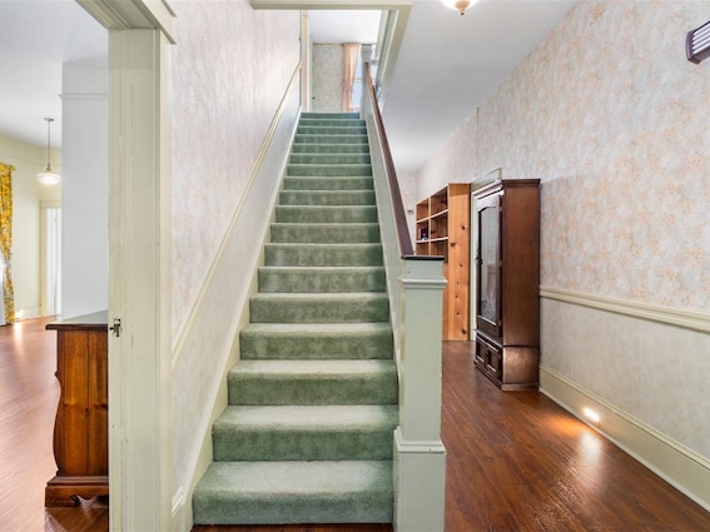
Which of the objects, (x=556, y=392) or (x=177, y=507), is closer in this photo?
(x=177, y=507)

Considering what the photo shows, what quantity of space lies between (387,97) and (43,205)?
678 cm

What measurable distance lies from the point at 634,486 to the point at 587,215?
1676mm

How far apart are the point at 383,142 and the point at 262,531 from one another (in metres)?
2.29

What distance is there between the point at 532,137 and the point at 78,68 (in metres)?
4.20

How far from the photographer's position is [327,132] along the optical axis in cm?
534

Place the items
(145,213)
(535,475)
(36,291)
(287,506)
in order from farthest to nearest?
1. (36,291)
2. (535,475)
3. (287,506)
4. (145,213)

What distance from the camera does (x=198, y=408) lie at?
1778mm

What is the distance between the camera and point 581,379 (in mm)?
2822

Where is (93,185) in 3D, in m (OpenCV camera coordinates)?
(-2.22, -0.68, 3.28)

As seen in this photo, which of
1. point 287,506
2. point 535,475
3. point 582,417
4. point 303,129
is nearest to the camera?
point 287,506

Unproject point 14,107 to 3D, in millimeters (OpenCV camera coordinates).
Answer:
(-4547, -2122, 5141)

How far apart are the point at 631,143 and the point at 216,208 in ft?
7.96

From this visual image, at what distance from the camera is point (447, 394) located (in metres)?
3.23

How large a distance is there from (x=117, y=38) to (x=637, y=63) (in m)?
2.68

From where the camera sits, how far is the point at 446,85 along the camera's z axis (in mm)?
4321

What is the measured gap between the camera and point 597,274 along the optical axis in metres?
2.65

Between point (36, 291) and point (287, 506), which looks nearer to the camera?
point (287, 506)

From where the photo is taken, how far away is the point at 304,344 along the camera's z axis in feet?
7.74

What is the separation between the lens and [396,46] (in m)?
3.55

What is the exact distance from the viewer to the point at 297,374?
2112 millimetres

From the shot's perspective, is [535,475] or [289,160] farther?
[289,160]

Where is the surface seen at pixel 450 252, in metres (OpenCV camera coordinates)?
(1.29, -0.19, 5.32)
